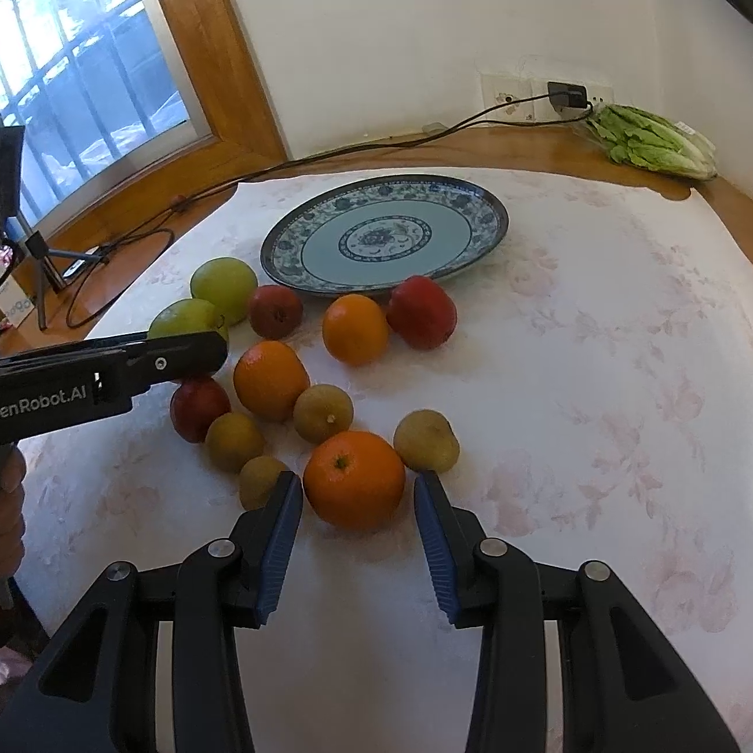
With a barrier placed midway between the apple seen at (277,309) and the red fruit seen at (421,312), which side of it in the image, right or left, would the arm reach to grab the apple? left
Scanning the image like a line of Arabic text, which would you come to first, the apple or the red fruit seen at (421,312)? the red fruit
